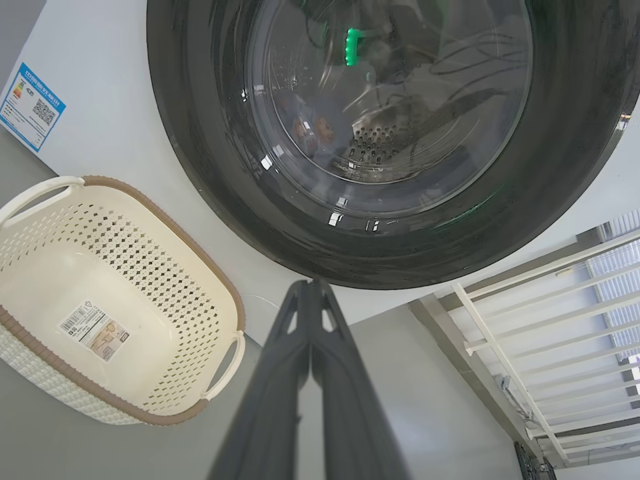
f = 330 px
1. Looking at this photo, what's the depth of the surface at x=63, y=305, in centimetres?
40.0 cm.
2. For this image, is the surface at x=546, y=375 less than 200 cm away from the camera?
Yes.
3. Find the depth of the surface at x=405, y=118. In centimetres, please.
35.6 cm.
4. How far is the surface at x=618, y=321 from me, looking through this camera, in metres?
1.153 m.
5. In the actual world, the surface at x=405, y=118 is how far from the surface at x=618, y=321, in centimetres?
134.5 cm.
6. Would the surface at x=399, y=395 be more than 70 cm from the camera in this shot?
Yes.
